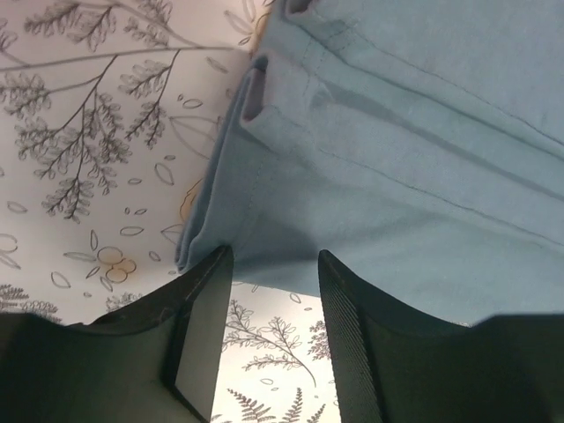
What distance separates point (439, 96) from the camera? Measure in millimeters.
143

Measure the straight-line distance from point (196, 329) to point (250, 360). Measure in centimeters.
11.2

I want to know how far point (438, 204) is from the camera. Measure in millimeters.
161

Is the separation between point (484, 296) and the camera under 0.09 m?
No.

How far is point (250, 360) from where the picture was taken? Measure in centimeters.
18.6

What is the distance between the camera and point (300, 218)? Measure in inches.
6.1

